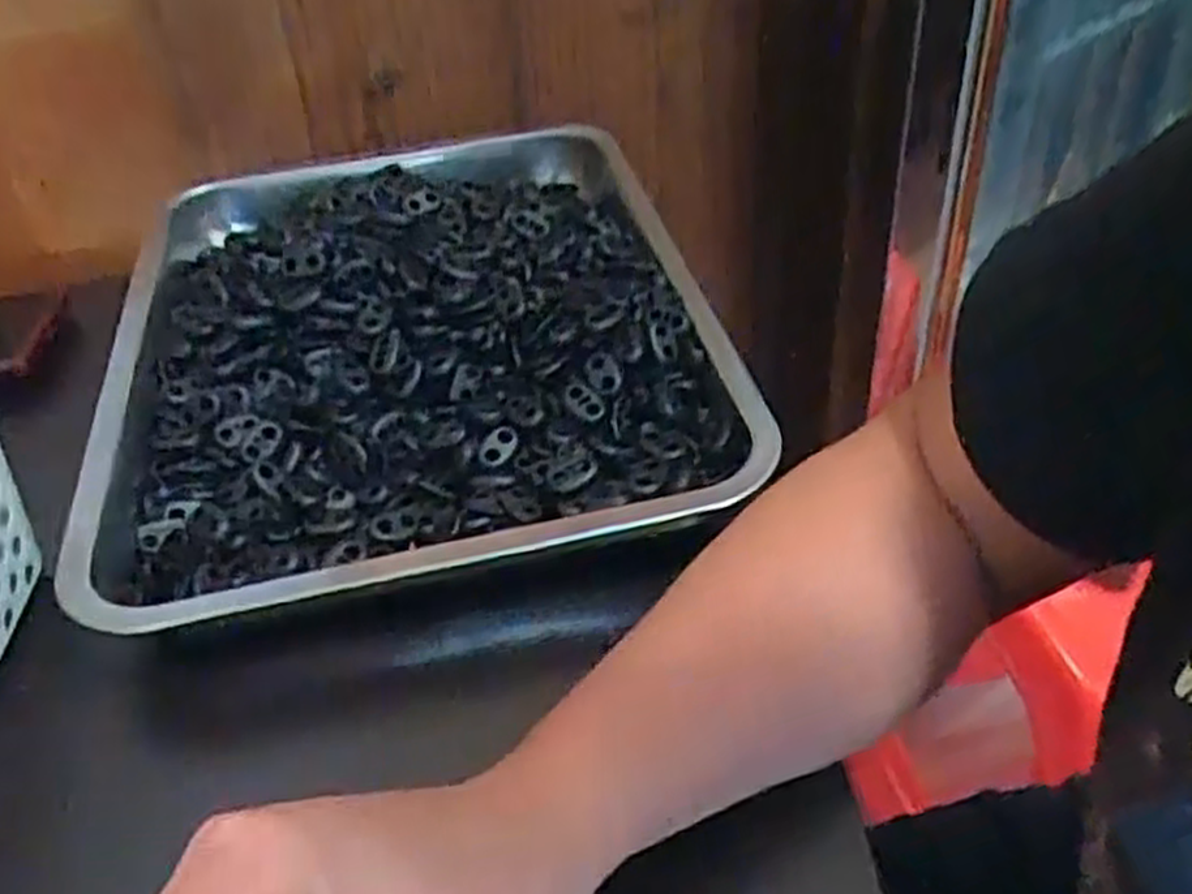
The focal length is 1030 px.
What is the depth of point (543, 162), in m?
0.47
